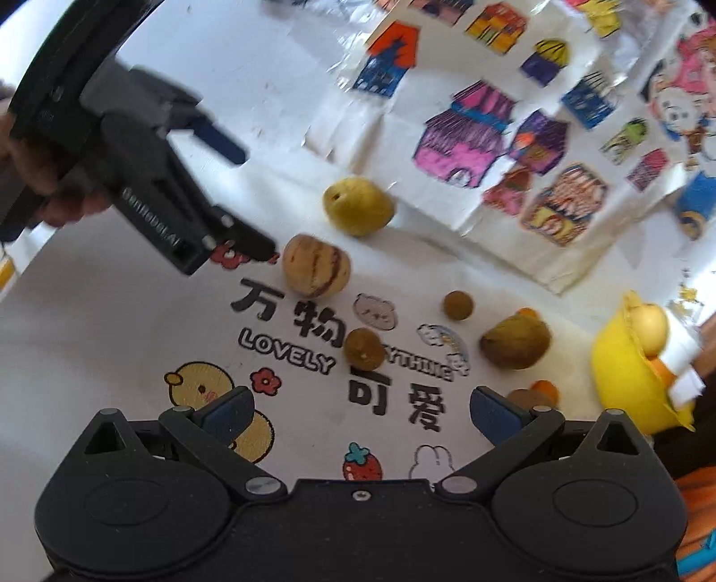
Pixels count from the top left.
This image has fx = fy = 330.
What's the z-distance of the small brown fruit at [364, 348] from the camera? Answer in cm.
21.7

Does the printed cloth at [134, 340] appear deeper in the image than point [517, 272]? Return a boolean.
False

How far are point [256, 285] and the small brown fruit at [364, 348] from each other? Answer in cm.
9.0

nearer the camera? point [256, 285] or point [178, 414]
point [178, 414]

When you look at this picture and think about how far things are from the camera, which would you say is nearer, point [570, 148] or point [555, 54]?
point [555, 54]

